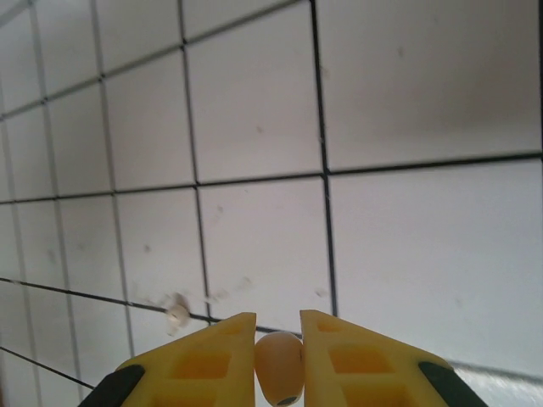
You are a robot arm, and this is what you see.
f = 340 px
Find the real distance, not the image one, between the point at [526, 65] and the point at [523, 317]. I need it in cm. Roughly 11.0 centimetres
Depth reading at the point at [507, 95], in cm? Roughly 14.4 centimetres
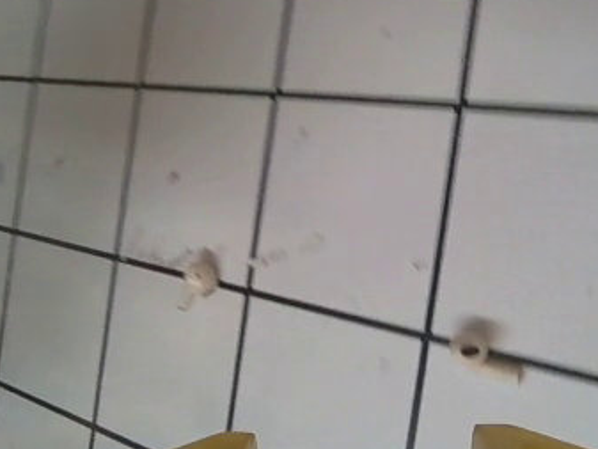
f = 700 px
Find the real distance, not the image one, between the point at [393, 283] and the point at [369, 61]. I need it in cm. Roughly 10.2 centimetres
Depth reading at the point at [314, 135], in cm? Roughly 33.8 centimetres
